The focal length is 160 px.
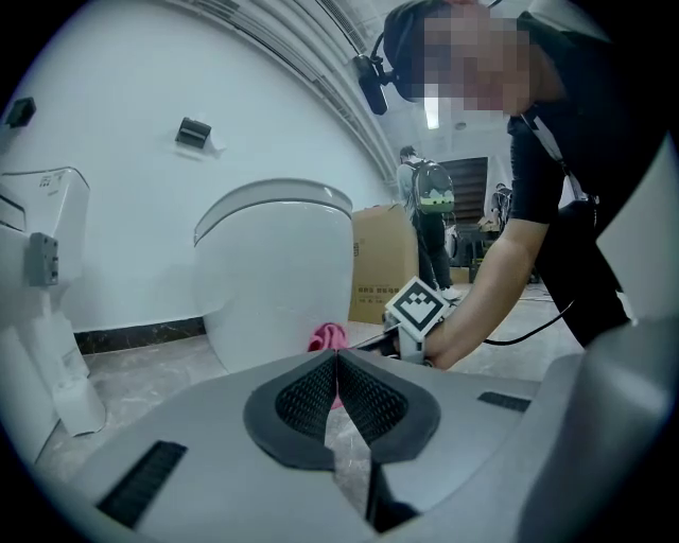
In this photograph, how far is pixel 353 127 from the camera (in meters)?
1.881

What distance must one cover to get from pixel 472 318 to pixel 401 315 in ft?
0.354

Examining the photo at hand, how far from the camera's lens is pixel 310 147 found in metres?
1.259

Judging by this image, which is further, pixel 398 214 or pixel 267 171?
pixel 267 171

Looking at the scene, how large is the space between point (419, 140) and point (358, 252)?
3149mm

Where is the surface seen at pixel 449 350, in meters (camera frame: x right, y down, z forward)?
(0.158, 0.112, 0.179)

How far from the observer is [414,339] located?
18.5 centimetres

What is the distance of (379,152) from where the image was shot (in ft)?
8.234

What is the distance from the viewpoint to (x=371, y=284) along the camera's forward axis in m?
0.817

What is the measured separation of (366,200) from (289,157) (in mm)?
1486

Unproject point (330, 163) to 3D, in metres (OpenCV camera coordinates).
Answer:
(-0.038, -1.125, 1.525)

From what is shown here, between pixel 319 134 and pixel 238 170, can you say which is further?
pixel 319 134

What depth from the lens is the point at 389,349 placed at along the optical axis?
20.6 centimetres

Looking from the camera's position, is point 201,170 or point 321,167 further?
point 321,167

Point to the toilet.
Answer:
[281,277]

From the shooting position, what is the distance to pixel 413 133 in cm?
218.8

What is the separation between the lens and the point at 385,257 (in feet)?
2.569

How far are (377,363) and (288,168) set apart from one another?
1359 millimetres

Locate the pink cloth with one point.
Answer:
[327, 338]
